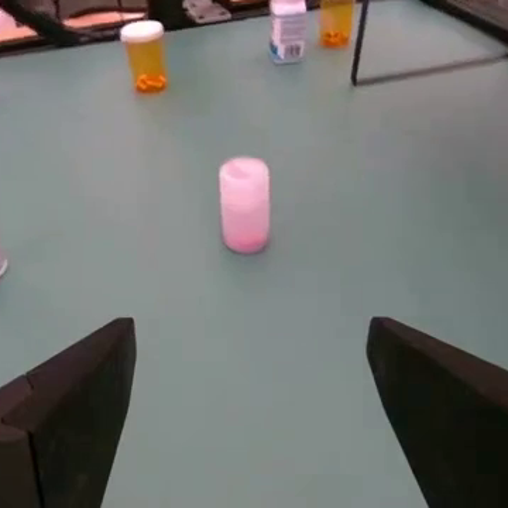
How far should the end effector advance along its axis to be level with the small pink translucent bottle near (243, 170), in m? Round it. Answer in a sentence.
The approach-axis offset between the TCP and the small pink translucent bottle near (243, 170) is 0.20 meters.
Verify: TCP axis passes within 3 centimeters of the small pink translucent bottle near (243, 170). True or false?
true
